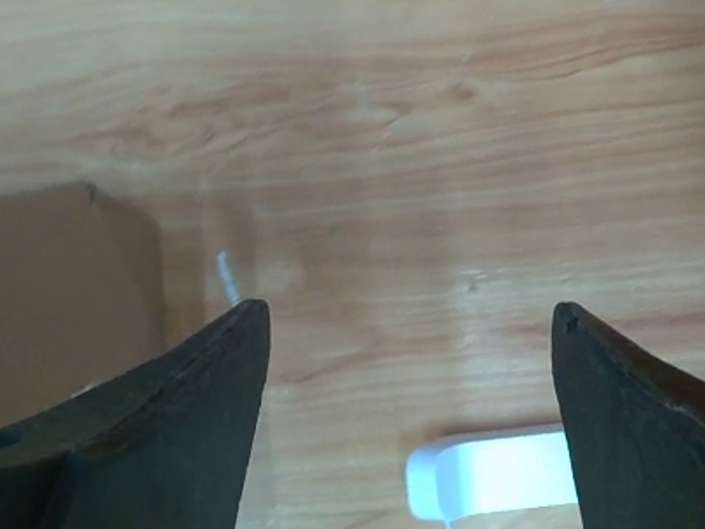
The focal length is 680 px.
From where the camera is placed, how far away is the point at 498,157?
0.991 ft

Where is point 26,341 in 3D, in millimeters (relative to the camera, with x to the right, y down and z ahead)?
(-141, 33, 310)

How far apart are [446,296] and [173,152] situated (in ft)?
0.457

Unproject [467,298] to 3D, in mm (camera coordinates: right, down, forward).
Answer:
(51, 15, 299)

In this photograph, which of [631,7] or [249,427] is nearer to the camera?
[249,427]

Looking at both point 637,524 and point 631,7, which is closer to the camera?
point 637,524

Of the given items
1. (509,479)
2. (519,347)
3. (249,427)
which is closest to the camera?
(249,427)

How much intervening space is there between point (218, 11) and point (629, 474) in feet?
0.930

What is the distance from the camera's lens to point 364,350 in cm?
30.1

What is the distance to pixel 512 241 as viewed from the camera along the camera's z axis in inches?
11.80

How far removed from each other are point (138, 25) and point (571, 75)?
0.663ft

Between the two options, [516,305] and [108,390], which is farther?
[516,305]

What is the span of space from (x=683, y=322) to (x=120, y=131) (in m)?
0.268

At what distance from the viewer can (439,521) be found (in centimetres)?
29.5

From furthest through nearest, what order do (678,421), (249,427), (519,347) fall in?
1. (519,347)
2. (249,427)
3. (678,421)

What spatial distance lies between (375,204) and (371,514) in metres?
0.134

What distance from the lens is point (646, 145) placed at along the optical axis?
298 mm

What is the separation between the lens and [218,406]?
116 millimetres

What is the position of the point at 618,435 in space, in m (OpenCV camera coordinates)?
(0.040, 0.025, 0.098)

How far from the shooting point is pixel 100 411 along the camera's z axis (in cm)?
9.1

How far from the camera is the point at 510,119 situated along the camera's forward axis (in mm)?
303

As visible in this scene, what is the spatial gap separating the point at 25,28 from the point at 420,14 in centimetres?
18.3

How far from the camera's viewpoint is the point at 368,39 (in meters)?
0.309
